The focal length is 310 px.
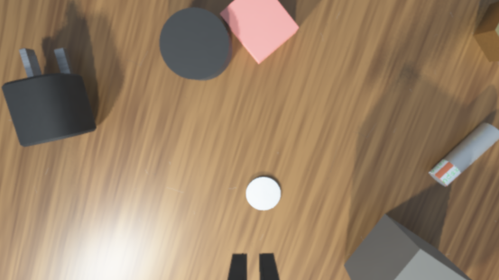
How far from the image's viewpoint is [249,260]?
244mm

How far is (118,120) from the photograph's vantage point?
228 millimetres

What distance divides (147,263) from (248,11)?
0.20 metres

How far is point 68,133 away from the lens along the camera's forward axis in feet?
0.63

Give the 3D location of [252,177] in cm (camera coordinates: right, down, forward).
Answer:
(0.2, 2.8, 23.3)

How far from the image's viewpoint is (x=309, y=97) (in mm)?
221

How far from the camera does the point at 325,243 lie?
0.24 m

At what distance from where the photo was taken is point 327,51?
216 mm

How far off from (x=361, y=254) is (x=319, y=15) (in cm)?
17.5

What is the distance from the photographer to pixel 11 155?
23.4 cm

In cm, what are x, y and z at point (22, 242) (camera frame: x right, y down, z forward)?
(-18.0, 8.1, 24.6)

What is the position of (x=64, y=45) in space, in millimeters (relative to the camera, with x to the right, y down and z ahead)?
(-132, -68, 219)

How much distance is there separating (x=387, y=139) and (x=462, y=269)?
0.12m

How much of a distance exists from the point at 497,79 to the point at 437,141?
0.190 feet

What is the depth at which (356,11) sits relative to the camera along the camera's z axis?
211 mm

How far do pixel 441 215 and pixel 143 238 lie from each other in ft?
0.75

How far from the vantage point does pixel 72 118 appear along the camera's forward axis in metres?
0.20

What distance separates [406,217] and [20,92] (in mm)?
275
